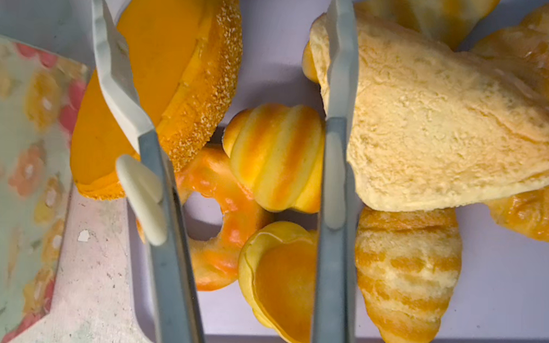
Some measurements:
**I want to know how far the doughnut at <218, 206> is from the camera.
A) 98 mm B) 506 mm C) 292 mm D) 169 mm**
C

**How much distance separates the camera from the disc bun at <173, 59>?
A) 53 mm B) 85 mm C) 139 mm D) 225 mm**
D

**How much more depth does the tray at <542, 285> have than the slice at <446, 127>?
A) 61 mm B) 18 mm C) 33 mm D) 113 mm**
A

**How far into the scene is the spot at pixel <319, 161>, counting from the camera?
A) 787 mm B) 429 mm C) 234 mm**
C

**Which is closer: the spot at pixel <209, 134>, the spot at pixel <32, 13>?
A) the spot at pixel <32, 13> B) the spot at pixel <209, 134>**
B

